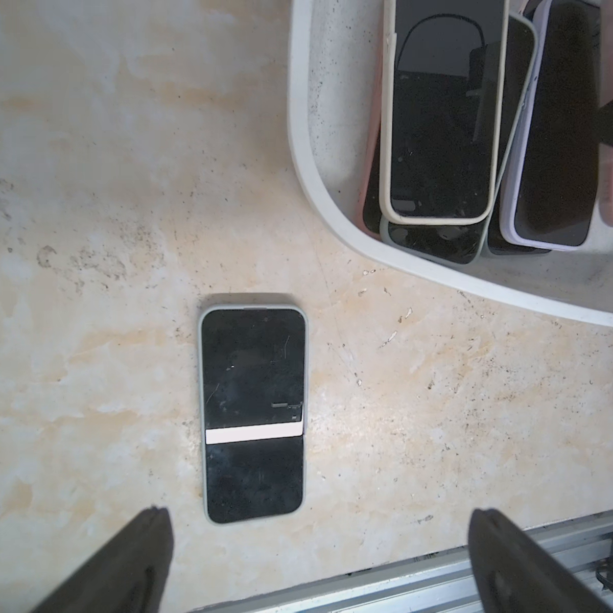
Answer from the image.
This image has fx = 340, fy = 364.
Find the true width of the sage-cased phone at <254, 409>.
1: 0.144 m 2: 0.035 m 3: 0.071 m 4: 0.293 m
3
Could you tell me how long the sage-cased phone at <254, 409> is in the real world?
1: 0.145 m 2: 0.241 m
1
What distance is there between the cream-cased phone at <442, 115> and the lilac-cased phone at <550, 132>?
1: 0.044 m 2: 0.082 m
2
